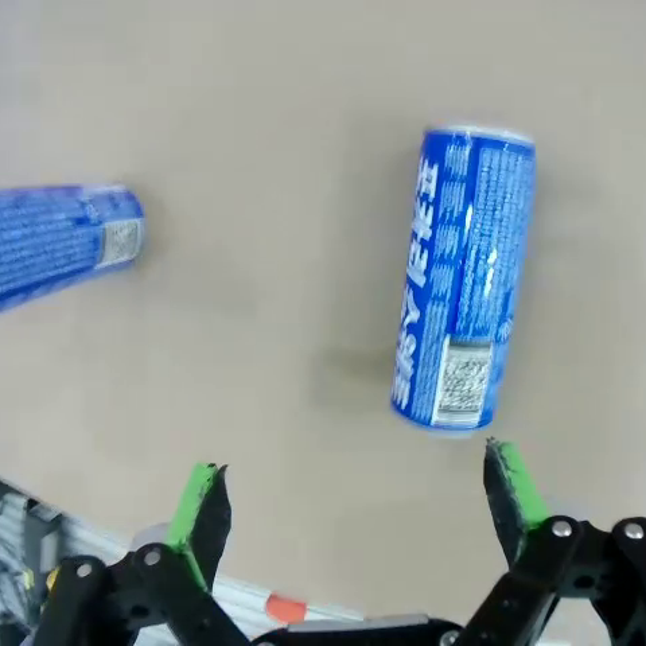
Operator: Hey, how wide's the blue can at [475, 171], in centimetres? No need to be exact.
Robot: 5 centimetres.
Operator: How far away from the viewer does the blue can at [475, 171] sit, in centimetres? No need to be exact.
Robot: 18 centimetres.
